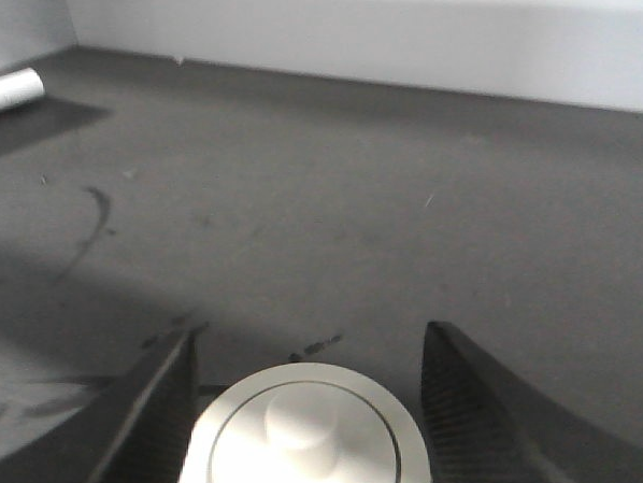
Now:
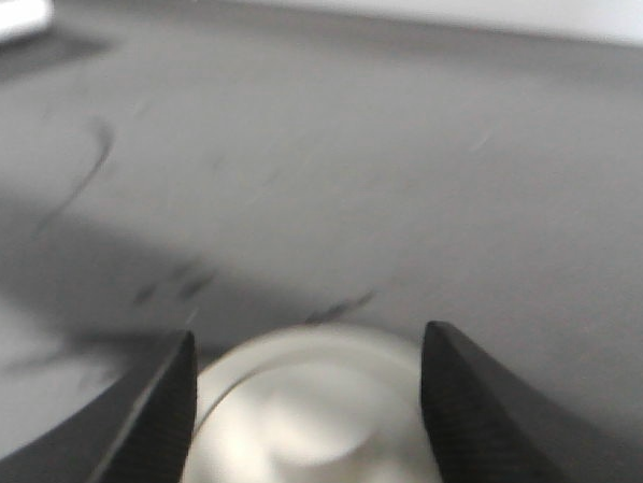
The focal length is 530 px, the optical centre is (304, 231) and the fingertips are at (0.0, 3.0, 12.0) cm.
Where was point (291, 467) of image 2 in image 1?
[285, 452]
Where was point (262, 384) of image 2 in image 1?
[256, 406]
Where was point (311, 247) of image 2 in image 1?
[290, 295]
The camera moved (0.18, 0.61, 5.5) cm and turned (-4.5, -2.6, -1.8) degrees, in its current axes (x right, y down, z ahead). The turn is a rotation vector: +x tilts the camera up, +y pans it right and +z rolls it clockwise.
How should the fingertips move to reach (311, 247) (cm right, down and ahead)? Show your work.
In image 1: (290, 295)
Lens distortion: small
Without the rotation = (290, 295) rotated by (4.5, 2.6, 1.8) degrees = (313, 253)
Disparity in y = 253 − 247 = 6 px, too small to triangulate
Depth ≈ 31.3 cm
Right of the camera = (x − centre x) × depth ÷ focal length = (311 − 304) × 31.3 ÷ 530 = 0.4 cm
Down from the camera = (y − centre y) × depth ÷ focal length = (247 − 231) × 31.3 ÷ 530 = 0.9 cm
Offset = (right, down, depth) − fingertips = (0.4, 0.9, 31.3) − (0.0, 3.0, 12.0) = (0.4, -2.1, 19.3) cm
Is that point where the fingertips would close? no
